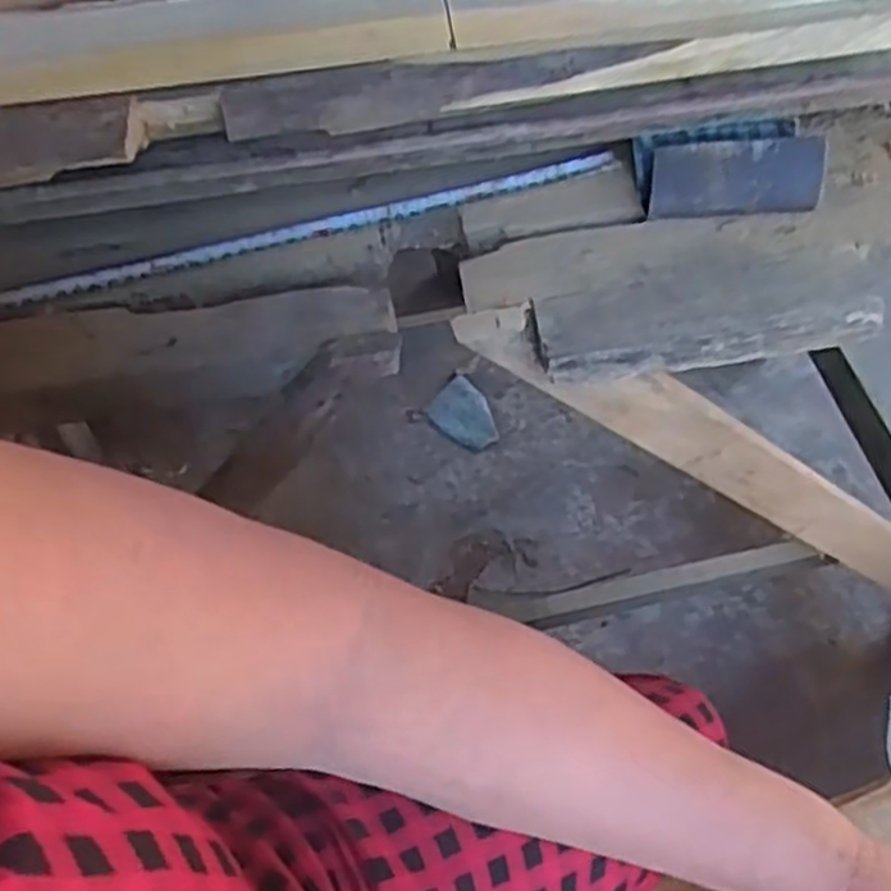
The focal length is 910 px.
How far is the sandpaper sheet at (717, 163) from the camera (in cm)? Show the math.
Opposite edges: (635, 174), (824, 163)
Physical span ≈ 11.4 cm
Span in the image = √((824 - 635)² + (174 - 163)²) = 189 px
Depth = focal length · physical span / span in the image = 910 · 11.4 / 189 = 54.9 cm
